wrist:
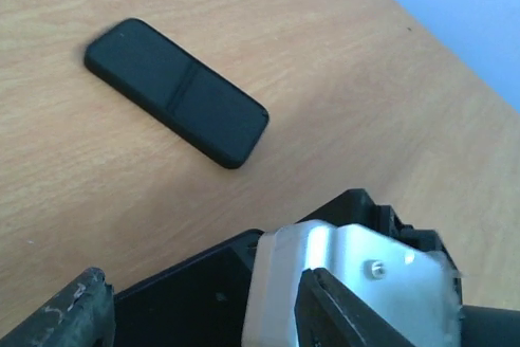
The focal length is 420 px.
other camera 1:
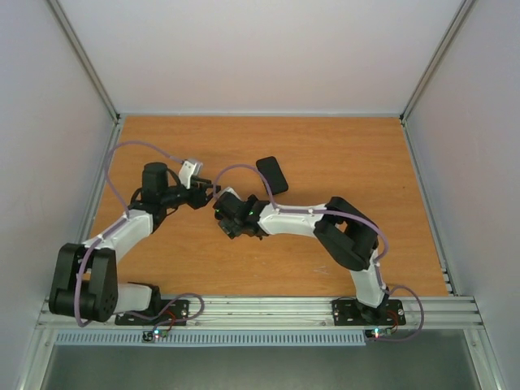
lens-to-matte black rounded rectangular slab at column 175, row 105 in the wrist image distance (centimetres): 32.5
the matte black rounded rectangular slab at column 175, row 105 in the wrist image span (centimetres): 15.3
